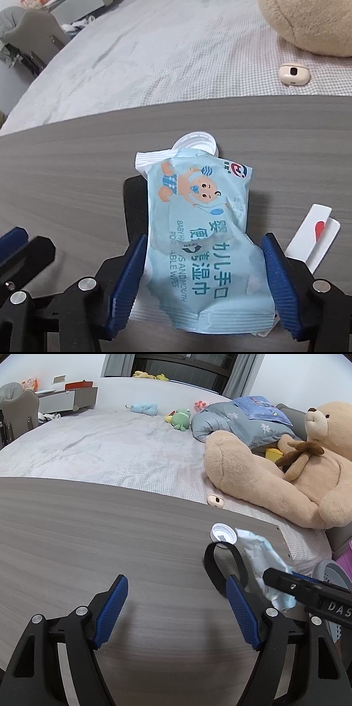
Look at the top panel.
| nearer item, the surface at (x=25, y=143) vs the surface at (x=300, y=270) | the surface at (x=300, y=270) |
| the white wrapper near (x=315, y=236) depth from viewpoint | 12 cm |
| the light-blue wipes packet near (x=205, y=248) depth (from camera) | 10 cm |
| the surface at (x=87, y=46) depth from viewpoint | 93 cm |
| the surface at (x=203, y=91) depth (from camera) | 42 cm |
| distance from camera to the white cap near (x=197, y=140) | 21 cm |
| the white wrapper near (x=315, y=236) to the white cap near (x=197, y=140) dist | 12 cm |
